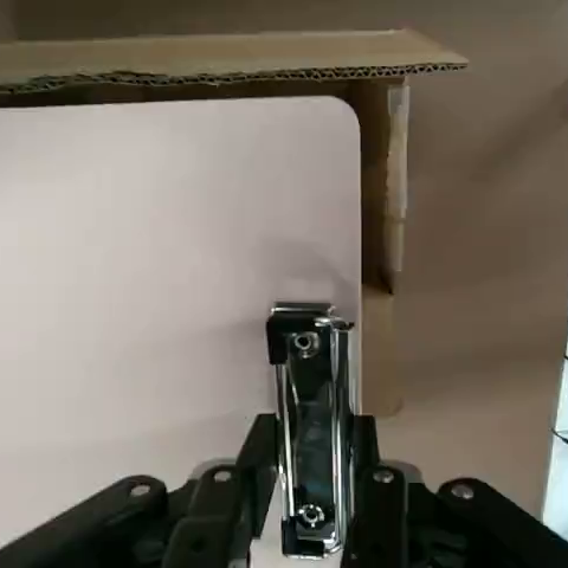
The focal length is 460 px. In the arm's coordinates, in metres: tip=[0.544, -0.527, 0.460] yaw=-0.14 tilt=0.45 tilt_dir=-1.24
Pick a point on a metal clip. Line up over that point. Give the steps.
Metal clip: at (307, 346)
Spot straight below the gripper: (317, 439)
Error right in the picture ≈ 0.000 m
Error up in the picture ≈ 0.029 m
Picture right, in the arm's axes = (cos(yaw), sin(yaw)) = (cos(-0.14), sin(-0.14)) = (0.990, -0.140)
Picture up, in the arm's axes = (-sin(yaw), cos(yaw)) = (0.140, 0.990)
Move = error right · picture right + error up · picture up = 0.000 · (0.990, -0.140) + 0.029 · (0.140, 0.990) = (0.004, 0.029) m
Goal = tip + move = (0.544, -0.527) + (0.004, 0.029) = (0.548, -0.498) m
Distance to move = √(0.004² + 0.029²) = 0.029 m
Lined up already (within 0.02 m)? 0.029 ≥ 0.02, so no
